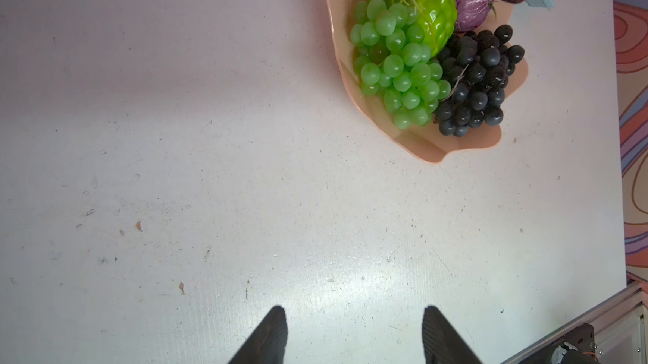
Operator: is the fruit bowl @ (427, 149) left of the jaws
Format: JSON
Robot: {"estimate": false}
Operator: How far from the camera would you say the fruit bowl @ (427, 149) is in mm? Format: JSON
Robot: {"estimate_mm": 264}
